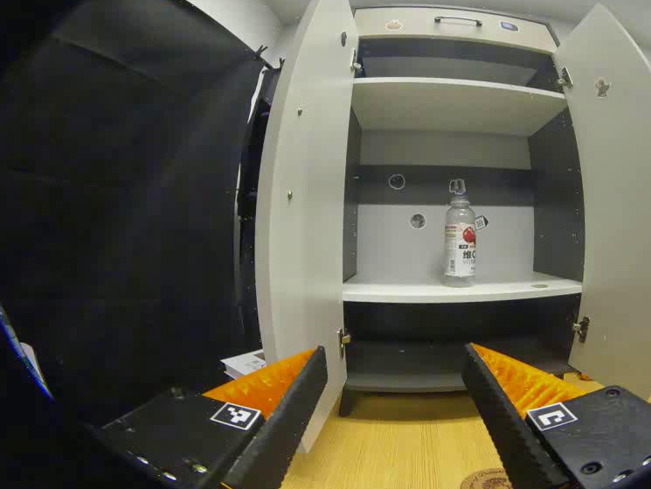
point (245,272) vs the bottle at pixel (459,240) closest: bottle at pixel (459,240)
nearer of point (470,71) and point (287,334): point (287,334)
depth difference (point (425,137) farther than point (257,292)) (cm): 43
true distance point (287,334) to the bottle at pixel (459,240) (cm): 37
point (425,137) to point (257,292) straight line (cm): 64
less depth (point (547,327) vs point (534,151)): point (547,327)
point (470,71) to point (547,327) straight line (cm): 74
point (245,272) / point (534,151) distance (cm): 105
